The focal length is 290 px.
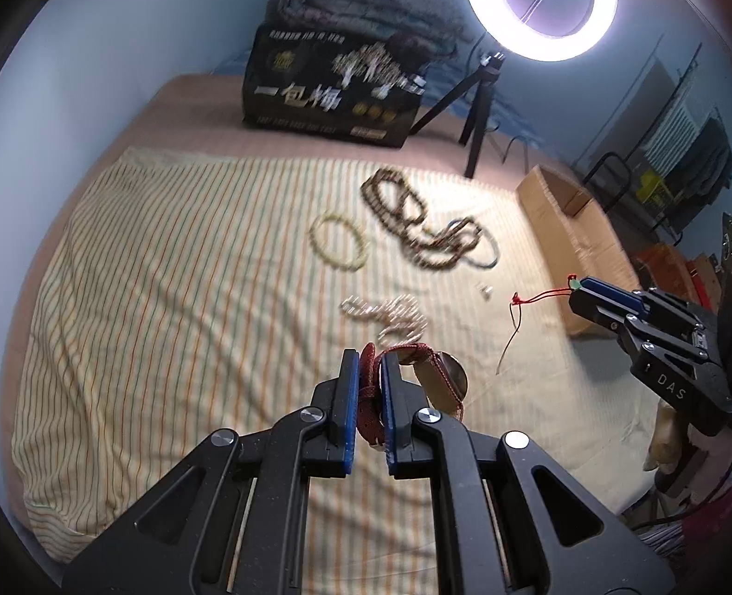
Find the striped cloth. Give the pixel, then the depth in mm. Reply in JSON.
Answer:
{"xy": [182, 296], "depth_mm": 191}

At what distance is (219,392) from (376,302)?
141 mm

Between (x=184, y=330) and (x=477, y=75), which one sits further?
(x=477, y=75)

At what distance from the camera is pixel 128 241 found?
7.63 inches

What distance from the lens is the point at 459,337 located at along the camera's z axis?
0.239 m

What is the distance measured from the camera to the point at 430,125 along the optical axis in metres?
0.444

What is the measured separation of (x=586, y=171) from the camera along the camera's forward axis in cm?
161.8

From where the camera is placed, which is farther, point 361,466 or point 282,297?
point 282,297

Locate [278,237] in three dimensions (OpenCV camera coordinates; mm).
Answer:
(-78, -52, 242)

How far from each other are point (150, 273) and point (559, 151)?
235.3 cm

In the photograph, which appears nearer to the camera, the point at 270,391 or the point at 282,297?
the point at 270,391

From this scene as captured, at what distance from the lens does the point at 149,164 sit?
23.8 centimetres

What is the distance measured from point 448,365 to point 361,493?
0.376 ft

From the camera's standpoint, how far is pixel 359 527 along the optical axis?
149 millimetres

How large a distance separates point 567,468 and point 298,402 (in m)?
0.270

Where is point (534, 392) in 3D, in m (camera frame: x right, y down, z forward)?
(0.161, 0.093, 0.230)

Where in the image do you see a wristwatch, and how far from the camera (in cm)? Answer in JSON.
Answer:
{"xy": [448, 381], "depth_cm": 13.1}

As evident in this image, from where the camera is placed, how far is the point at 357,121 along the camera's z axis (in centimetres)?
32.0

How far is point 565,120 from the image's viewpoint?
51.62 inches
